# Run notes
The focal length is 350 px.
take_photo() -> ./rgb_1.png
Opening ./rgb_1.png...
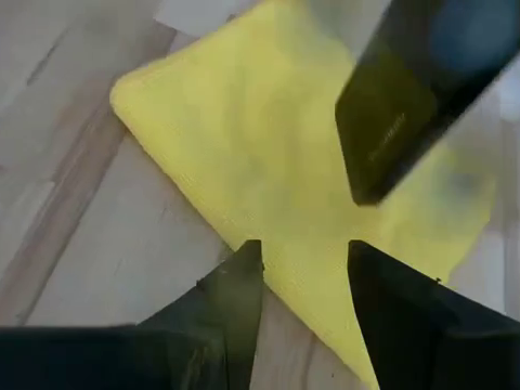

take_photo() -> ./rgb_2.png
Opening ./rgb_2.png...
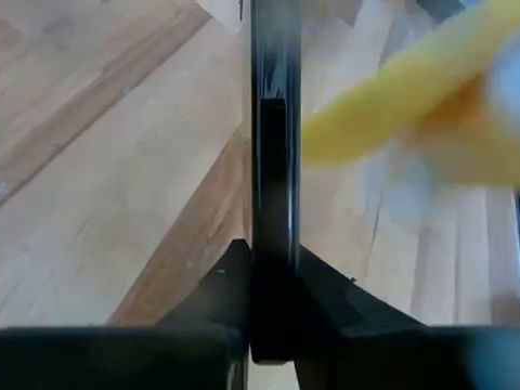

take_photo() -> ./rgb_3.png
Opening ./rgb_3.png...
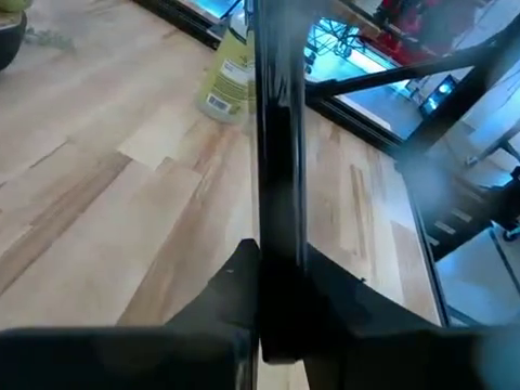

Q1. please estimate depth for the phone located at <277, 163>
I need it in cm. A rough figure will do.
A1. Maybe 8 cm.

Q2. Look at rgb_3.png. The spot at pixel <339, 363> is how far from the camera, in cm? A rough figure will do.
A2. 7 cm, roughly.

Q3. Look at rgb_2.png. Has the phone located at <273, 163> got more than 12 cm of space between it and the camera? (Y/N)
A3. N

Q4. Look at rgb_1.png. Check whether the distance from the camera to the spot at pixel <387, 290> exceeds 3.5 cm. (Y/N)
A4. Y

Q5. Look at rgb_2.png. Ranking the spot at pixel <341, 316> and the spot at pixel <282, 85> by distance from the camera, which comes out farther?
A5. I think the spot at pixel <282, 85>.

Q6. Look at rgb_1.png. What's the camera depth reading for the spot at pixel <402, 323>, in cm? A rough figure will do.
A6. About 7 cm from the camera.

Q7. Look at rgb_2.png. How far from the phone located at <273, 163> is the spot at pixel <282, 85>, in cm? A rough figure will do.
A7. Looks like 2 cm.

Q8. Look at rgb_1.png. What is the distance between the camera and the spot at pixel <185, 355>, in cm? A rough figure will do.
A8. 4 cm from the camera.

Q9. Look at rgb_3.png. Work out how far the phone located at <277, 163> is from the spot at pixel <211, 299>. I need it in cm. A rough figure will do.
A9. I get 4 cm.

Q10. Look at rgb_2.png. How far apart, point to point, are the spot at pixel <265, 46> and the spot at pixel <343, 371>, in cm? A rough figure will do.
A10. Looks like 7 cm.

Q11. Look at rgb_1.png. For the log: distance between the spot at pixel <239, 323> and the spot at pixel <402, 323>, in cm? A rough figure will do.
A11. 3 cm

